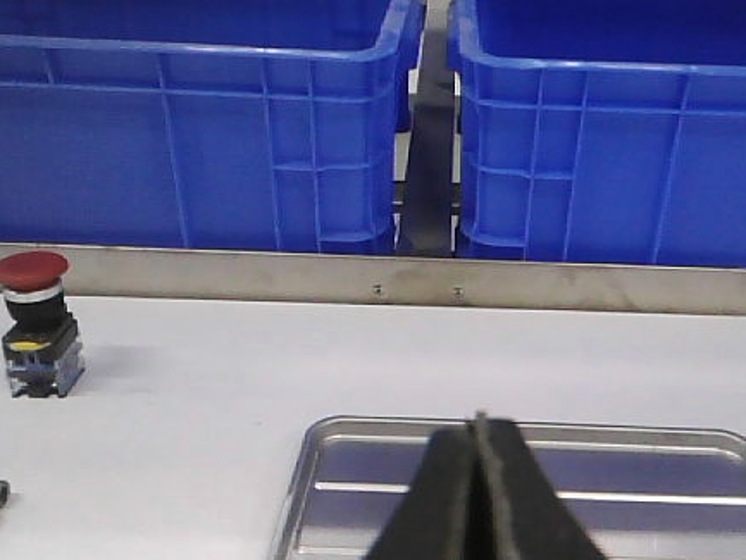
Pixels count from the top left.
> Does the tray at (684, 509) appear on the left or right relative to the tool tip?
right
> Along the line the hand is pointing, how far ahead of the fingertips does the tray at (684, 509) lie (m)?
0.248 meters
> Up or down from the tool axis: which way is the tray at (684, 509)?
down
